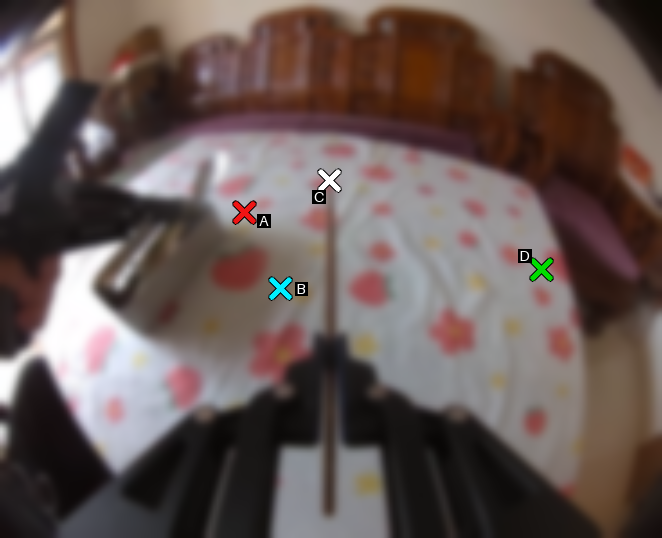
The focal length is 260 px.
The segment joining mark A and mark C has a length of 16.5 centimeters.
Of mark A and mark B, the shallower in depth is mark B.
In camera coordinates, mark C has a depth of 44.6 centimeters.
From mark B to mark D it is 39.4 centimeters.
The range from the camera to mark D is 30.0 centimeters.
